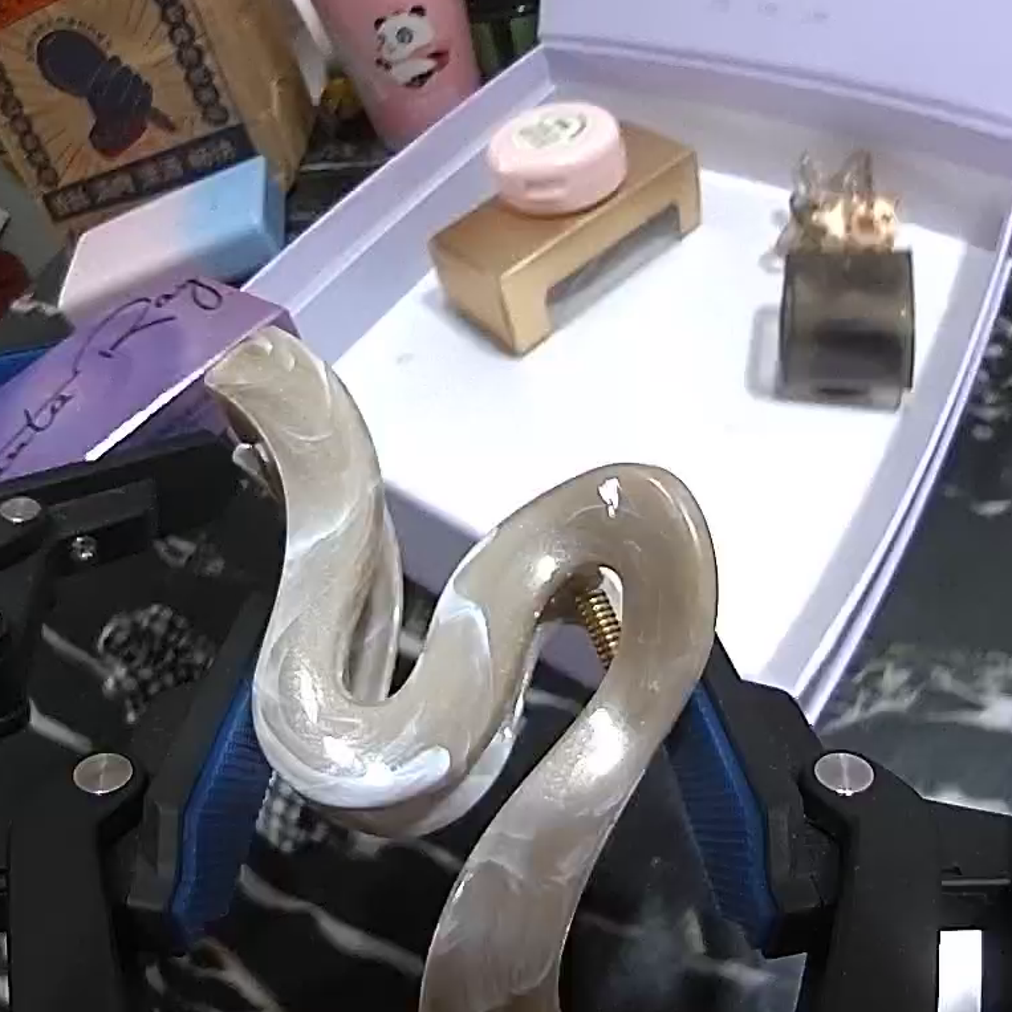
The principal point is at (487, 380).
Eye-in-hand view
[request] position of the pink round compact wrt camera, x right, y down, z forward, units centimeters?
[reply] 2.7, -8.3, 27.5
